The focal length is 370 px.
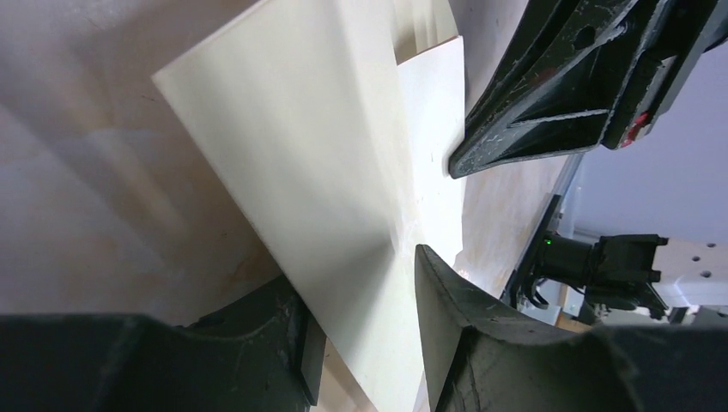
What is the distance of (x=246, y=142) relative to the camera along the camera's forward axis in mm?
88

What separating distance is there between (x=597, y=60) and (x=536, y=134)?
0.04 metres

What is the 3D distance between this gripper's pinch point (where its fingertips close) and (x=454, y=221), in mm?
95

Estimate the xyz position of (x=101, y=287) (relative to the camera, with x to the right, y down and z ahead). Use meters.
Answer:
(-0.065, 0.020, 0.089)

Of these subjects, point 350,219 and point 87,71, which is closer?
point 87,71

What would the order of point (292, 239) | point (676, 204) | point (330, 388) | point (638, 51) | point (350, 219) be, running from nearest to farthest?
point (292, 239)
point (350, 219)
point (638, 51)
point (330, 388)
point (676, 204)

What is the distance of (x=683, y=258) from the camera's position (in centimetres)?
39.2

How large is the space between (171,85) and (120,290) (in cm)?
5.5

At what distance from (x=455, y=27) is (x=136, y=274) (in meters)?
0.17

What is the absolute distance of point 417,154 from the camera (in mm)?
169

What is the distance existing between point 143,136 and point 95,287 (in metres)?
0.04

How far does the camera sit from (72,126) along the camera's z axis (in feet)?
0.25

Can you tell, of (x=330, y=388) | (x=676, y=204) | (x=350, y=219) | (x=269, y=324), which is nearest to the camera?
(x=269, y=324)

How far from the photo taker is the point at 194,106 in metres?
0.08

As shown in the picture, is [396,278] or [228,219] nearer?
[228,219]

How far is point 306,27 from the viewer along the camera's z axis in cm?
9.7

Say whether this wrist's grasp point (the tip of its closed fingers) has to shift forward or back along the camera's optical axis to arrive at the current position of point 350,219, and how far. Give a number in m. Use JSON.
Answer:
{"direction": "back", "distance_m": 0.021}

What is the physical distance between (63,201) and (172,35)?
4.5 centimetres

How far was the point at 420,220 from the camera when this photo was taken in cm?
18.3

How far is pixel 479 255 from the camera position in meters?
0.33

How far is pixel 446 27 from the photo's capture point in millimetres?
177

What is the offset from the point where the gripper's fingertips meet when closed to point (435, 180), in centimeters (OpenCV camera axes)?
(3.3, -3.2, 3.9)

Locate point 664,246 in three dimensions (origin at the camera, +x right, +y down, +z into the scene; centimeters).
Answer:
(33.1, 4.6, 41.1)

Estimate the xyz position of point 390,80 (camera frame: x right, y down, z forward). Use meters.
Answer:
(0.007, -0.047, 0.138)

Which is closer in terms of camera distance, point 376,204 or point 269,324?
point 269,324

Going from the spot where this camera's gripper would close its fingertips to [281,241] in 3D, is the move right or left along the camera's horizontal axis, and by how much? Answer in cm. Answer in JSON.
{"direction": "left", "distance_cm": 2.4}

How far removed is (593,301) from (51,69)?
538mm
